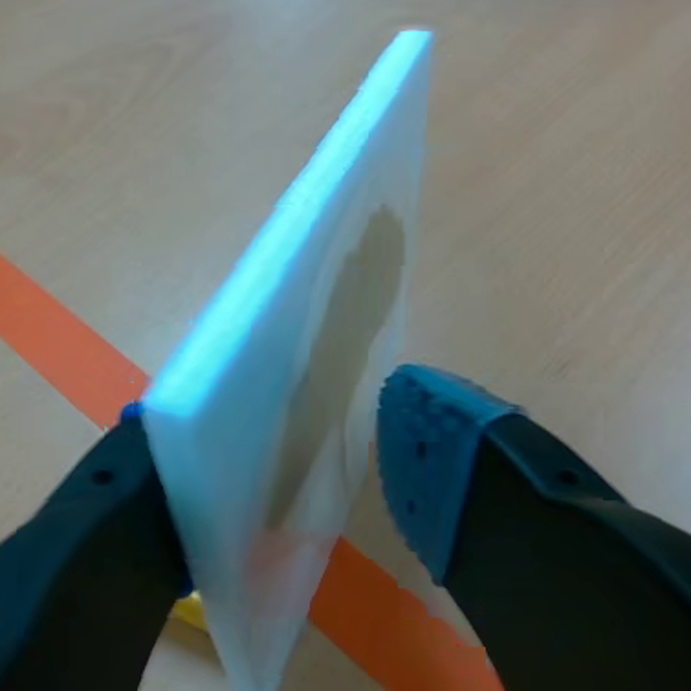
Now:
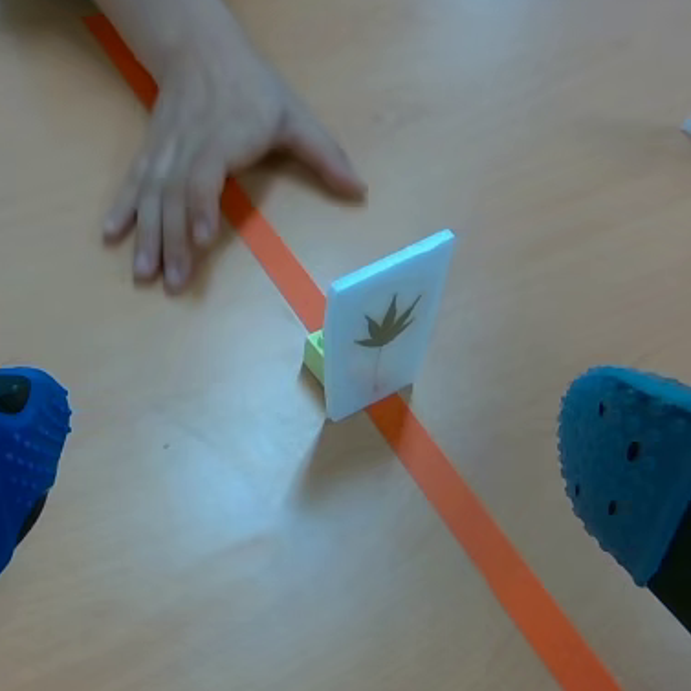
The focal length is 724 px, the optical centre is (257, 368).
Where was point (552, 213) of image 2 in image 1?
[474, 110]
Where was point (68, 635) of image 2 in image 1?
out of view
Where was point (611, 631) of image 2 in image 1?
out of view
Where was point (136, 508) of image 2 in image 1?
out of view
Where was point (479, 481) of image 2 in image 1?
hidden
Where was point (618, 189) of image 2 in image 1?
[555, 49]
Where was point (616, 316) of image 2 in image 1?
[647, 239]
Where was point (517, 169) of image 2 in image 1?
hidden
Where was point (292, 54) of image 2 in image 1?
[13, 5]
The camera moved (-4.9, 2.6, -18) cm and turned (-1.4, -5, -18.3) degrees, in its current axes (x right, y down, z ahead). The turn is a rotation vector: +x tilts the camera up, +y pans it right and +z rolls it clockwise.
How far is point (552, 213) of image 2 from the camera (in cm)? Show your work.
Match in image 1: (474, 110)
Lens distortion: small
Corrected for the turn = (474, 110) rotated by (1.4, 5, 18.3) degrees = (623, 176)
Shift in x = 623 - 552 = 71 px
Pixels from centre = 623 - 257 = 366 px
Depth = (focal length · move right - pixels from centre · move ahead) / shift = (724 · (-4.9) - 366 · (-18)) / 71 = (-3547.6 - (-6588)) / 71 = 3040.4 / 71 = 42.8 cm
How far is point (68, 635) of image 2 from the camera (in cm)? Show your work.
Match in image 1: out of view, so can't triangulate
Depth ≈ 27.2 cm
